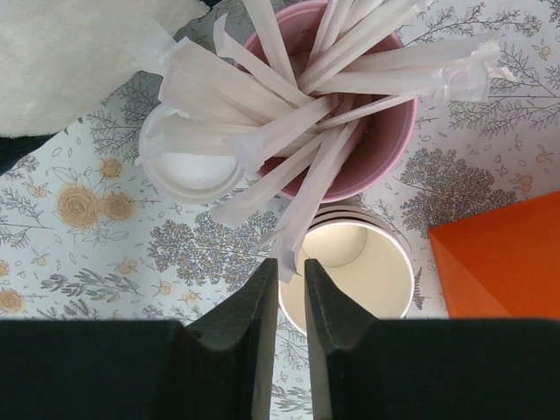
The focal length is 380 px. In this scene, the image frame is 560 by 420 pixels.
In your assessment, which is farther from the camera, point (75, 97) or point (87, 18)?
point (75, 97)

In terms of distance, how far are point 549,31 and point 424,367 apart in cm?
40.7

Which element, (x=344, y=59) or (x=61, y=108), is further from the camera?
(x=61, y=108)

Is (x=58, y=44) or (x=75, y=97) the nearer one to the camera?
(x=58, y=44)

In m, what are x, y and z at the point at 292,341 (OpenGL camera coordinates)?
(0.014, -0.146, -0.414)

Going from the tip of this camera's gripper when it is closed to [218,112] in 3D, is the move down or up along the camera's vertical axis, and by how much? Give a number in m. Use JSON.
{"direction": "up", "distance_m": 0.064}

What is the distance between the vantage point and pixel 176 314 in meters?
0.414

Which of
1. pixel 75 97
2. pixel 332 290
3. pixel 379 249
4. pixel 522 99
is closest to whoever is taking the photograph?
pixel 332 290

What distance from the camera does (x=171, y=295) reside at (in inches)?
16.10

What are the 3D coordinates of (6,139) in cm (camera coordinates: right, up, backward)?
(-17.6, 4.5, -25.0)

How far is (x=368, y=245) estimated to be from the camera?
0.328 m

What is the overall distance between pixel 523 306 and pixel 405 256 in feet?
0.260

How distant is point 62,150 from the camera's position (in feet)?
1.239

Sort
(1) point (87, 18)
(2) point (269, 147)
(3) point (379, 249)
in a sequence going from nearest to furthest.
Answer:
1. (2) point (269, 147)
2. (1) point (87, 18)
3. (3) point (379, 249)

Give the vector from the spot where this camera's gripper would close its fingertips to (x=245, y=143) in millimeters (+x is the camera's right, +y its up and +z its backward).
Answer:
(-20, 48, -10)

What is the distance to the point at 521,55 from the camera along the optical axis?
32.7cm

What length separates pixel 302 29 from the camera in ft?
0.711

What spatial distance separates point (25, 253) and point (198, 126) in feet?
1.151

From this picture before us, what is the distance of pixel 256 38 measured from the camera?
0.644ft

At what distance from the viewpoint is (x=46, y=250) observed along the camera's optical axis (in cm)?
40.6

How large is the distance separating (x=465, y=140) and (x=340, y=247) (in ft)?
0.516

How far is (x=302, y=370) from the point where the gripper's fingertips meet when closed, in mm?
317

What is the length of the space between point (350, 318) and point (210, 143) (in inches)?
4.30

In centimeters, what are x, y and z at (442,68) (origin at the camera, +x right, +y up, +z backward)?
(7.0, 6.1, -15.9)

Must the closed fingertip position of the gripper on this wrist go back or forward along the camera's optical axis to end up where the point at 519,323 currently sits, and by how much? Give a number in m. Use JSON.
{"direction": "back", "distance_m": 0.116}

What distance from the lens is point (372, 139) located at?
0.244 metres

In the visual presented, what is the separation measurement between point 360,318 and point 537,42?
36.4 centimetres
